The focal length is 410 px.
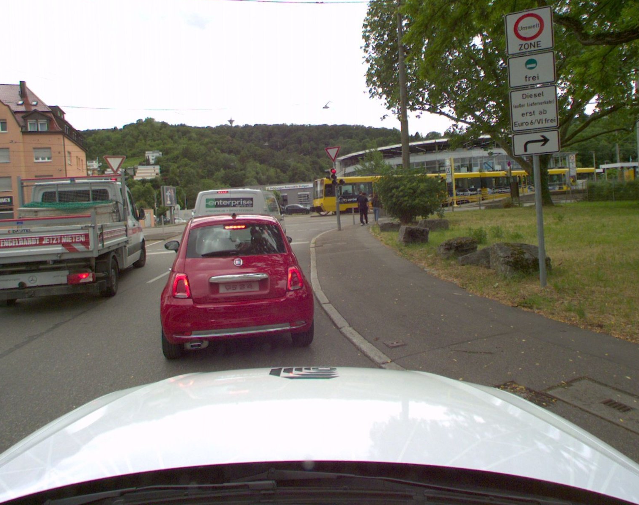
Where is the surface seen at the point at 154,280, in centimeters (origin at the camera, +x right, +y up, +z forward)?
(-367, -61, 900)

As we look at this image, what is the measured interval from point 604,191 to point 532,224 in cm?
2177

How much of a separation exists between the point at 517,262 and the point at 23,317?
7.71 metres

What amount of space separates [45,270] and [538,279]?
25.5 ft

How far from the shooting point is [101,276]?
676 cm

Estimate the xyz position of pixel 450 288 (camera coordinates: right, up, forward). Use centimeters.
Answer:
(206, -55, 677)

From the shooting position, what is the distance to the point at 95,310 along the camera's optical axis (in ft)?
21.1

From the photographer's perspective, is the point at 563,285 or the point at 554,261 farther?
the point at 554,261

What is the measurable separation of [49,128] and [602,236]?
52543 mm

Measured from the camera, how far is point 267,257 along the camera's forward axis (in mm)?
4372

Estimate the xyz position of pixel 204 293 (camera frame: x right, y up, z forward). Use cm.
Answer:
(-116, -39, 410)

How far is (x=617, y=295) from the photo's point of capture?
17.9ft

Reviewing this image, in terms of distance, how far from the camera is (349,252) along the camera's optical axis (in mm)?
11432

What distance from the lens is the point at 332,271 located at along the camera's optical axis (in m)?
8.73

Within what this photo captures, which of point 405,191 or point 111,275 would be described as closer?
point 111,275

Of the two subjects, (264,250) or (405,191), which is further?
(405,191)

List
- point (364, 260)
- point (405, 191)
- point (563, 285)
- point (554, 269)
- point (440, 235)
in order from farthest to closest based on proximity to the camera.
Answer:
point (405, 191), point (440, 235), point (364, 260), point (554, 269), point (563, 285)

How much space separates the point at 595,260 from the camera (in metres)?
7.50

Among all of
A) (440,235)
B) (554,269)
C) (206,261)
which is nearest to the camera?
(206,261)

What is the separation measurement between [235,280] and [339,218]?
2708 centimetres

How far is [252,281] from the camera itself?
4.22m

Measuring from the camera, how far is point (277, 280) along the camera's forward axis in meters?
4.31

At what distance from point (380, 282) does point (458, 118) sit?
13.5 meters
